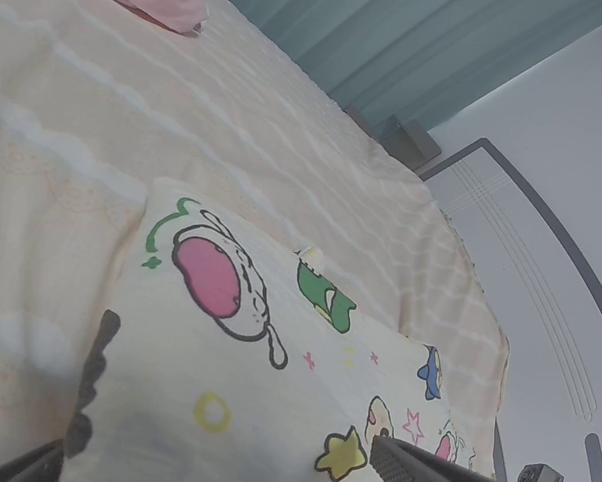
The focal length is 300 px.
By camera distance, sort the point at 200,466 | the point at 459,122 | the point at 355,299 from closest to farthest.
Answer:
the point at 200,466, the point at 355,299, the point at 459,122

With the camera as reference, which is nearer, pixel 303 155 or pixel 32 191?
pixel 32 191

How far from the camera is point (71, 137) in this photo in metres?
0.11

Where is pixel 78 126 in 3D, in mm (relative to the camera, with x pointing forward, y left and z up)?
(117, 102, 61)

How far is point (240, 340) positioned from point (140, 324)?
0.03 meters

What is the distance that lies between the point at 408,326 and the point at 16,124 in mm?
392

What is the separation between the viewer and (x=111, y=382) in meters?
0.05

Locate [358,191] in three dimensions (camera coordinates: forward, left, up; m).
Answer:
(0.523, -0.097, 0.083)

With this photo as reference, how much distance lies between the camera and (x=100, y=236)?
0.10m

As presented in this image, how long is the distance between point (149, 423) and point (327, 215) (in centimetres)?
28.8

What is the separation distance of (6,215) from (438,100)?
1.82m

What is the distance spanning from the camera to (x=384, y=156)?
0.93 metres

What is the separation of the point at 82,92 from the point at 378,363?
0.737 feet

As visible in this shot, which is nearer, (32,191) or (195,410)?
(195,410)

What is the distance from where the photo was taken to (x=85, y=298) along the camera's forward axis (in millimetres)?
82

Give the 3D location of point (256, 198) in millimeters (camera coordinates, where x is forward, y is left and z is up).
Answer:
(215, 31, 30)

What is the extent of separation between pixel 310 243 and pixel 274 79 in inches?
16.19

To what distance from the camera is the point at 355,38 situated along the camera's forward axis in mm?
1245

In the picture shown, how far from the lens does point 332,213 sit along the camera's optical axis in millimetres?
341

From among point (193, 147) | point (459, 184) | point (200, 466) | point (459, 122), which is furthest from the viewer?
point (459, 122)

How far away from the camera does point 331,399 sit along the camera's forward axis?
106mm

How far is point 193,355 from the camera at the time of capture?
0.229 ft

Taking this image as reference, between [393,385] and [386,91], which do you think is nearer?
[393,385]
